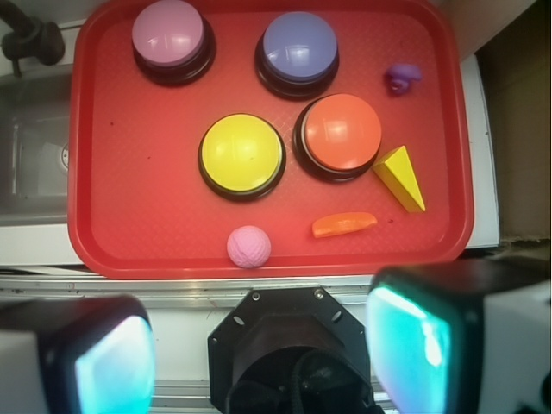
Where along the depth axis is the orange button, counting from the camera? approx. 0.258m
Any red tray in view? yep
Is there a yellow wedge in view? yep
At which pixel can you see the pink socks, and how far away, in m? pink socks not visible
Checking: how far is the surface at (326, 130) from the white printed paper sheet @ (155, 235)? no white printed paper sheet in this image
